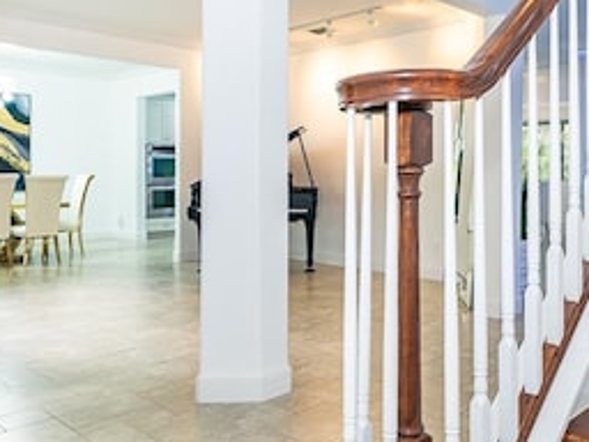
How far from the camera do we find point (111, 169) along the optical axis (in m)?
9.99

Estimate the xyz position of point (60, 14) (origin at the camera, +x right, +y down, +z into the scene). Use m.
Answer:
(-2.18, -1.97, 6.08)

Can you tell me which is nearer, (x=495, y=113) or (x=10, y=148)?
(x=495, y=113)

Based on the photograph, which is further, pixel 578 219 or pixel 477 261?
pixel 578 219

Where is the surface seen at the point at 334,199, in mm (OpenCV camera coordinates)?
(496, -277, 7253)

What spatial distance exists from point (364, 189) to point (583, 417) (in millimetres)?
739

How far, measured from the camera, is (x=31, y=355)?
381 centimetres

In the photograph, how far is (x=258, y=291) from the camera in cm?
291

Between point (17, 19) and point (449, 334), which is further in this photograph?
point (17, 19)

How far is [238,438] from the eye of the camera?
259 cm

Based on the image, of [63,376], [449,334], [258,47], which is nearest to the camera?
[449,334]

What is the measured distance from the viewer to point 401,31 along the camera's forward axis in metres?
6.24

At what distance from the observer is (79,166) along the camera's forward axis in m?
9.78

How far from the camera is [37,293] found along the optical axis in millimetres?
5685

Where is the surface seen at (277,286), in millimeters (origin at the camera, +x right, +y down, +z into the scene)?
(-63, 290, 2973)

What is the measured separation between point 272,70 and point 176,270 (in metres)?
4.29

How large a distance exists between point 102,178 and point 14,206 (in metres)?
2.43

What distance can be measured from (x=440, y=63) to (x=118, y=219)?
5973 millimetres

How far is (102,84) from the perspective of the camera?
9848 mm

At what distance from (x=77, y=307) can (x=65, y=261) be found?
2636 mm

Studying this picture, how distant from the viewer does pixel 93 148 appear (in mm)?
9875

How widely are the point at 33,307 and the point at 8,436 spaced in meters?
2.59

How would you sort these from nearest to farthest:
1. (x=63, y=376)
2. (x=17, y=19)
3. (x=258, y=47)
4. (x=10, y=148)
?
(x=258, y=47), (x=63, y=376), (x=17, y=19), (x=10, y=148)
